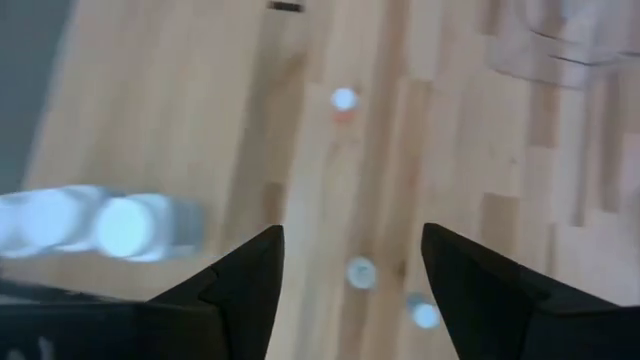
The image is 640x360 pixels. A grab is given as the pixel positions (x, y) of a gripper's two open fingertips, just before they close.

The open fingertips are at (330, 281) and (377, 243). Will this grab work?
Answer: No

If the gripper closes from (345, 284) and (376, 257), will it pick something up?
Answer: Yes

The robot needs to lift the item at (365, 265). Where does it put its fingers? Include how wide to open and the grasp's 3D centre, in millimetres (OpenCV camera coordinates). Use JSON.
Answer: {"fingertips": [[344, 285], [381, 263]], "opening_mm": 55, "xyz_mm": [52, 118, 423]}

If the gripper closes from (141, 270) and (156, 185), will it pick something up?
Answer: Yes

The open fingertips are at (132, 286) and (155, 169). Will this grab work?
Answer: Yes

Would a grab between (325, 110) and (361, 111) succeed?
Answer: Yes

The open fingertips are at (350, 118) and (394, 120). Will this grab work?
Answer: No

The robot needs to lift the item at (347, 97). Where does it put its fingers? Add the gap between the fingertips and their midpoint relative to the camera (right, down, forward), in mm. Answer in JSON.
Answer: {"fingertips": [[326, 107], [361, 110]], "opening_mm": 45, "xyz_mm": [27, -98, 423]}

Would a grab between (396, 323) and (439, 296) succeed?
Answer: Yes

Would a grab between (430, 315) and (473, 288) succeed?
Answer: No

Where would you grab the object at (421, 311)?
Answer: [[405, 322], [431, 295]]

